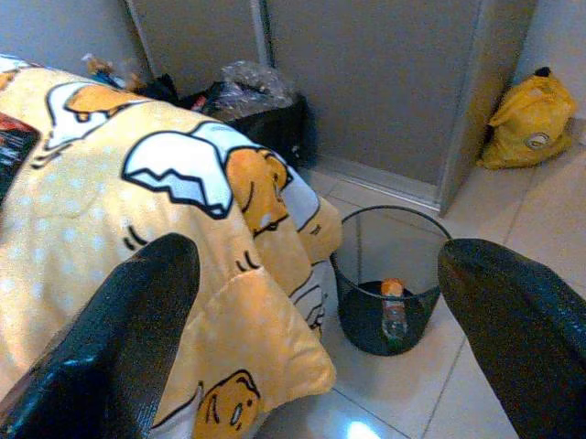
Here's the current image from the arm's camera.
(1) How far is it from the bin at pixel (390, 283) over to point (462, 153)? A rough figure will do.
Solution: about 47 cm
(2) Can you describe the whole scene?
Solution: A yellow bedcover with cartoon egg characters fills the left side, and a black mesh wastebasket with an orange-capped bottle inside stands next to it on a pale tiled floor. Behind them are grey panels, a dark bag or container with clear plastic on top, and a yellow bag on the floor at the right. Two dark gripper fingers reach in from the lower edges.
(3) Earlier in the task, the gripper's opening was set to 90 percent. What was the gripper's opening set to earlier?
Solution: 90 percent
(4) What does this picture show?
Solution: A robot's or hand-held gripper's view of a room, with a bed under a yellow cartoon-print cover beside a black mesh wastebasket holding a bottle on a tiled floor.
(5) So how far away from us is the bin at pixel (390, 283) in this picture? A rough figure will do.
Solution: about 94 cm
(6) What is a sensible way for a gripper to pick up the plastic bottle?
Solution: Grip it gently around its body.
